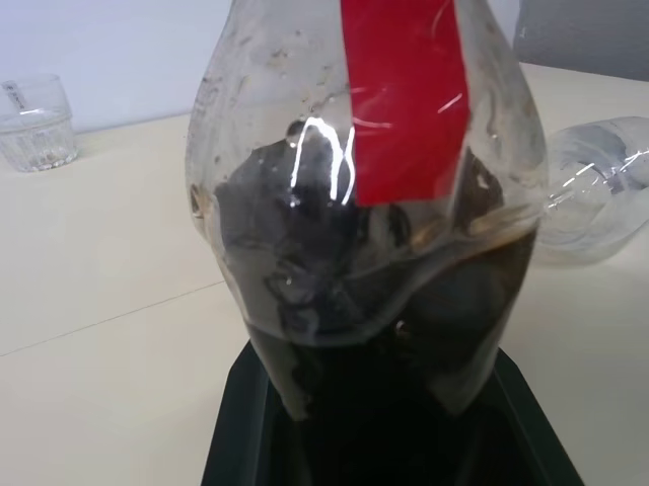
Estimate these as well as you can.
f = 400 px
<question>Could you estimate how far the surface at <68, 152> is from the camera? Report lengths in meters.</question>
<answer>0.413</answer>
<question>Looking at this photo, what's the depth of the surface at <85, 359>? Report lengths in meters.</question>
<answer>0.188</answer>
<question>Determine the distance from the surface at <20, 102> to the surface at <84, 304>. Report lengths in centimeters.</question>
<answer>32.2</answer>
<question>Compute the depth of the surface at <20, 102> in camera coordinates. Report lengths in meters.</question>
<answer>0.413</answer>
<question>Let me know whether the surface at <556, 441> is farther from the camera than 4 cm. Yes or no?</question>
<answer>Yes.</answer>
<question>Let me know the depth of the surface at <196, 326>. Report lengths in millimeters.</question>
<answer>202</answer>
